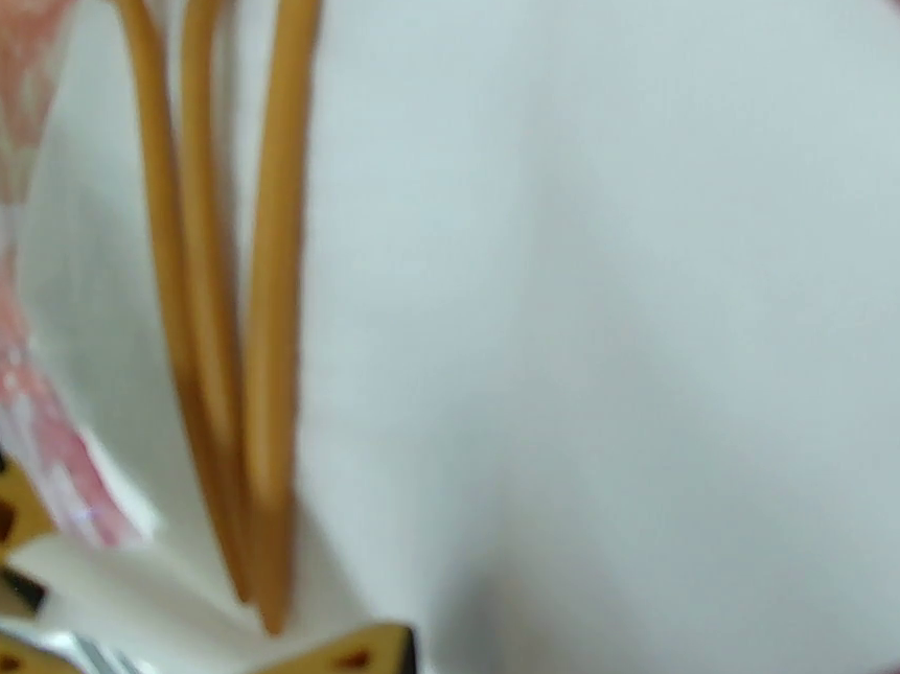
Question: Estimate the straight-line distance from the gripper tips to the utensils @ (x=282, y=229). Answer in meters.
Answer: Looks like 0.070 meters.

